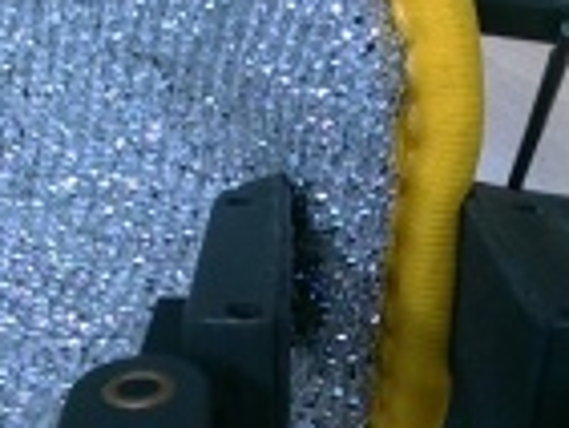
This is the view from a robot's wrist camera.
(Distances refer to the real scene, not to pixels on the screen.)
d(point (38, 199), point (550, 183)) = 14.1 centimeters
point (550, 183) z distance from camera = 21.9 centimeters
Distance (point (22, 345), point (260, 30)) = 5.2 centimeters
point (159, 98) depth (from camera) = 11.0 centimeters
